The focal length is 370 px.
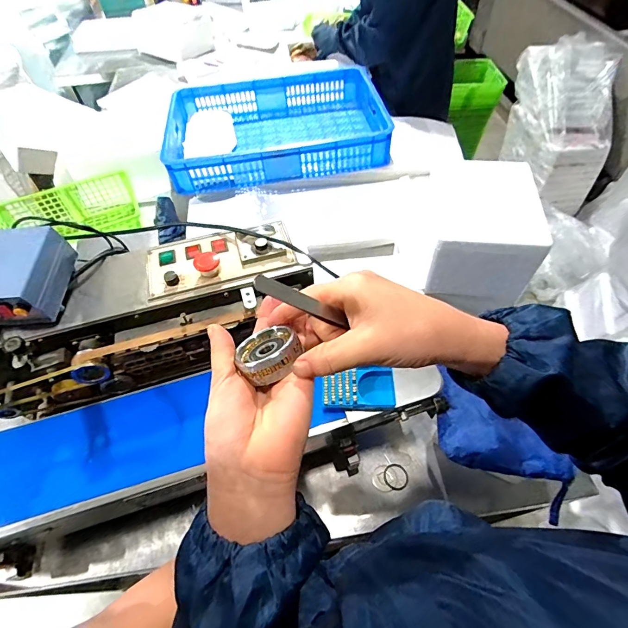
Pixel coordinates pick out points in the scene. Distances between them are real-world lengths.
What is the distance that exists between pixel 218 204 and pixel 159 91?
2.641 feet

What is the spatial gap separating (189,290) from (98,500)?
304mm

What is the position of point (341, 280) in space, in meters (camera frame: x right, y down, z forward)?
(0.018, -0.022, 0.247)

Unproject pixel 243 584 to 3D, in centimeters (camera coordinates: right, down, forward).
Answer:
(-3.7, 14.4, 19.7)

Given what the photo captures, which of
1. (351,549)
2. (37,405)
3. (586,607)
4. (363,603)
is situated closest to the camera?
(586,607)

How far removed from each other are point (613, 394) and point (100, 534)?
71.7 cm

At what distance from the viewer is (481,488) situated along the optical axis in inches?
27.00

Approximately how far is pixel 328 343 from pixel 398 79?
1476mm

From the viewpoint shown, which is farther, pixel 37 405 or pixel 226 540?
pixel 37 405

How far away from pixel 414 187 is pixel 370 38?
69.1 centimetres

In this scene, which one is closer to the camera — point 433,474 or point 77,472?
point 77,472

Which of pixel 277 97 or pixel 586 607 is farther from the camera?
pixel 277 97

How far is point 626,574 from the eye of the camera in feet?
0.628

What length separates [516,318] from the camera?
0.256m

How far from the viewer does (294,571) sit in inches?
8.29

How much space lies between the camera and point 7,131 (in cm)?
138.2

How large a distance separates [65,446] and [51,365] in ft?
0.382

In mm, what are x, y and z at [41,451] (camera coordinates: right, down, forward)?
(-382, 194, 522)

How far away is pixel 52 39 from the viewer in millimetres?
1878

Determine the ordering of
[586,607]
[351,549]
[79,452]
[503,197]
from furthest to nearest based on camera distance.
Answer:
[503,197] > [79,452] > [351,549] > [586,607]

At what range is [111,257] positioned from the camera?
0.612 metres

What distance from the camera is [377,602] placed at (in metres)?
0.213

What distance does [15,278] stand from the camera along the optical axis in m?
0.475
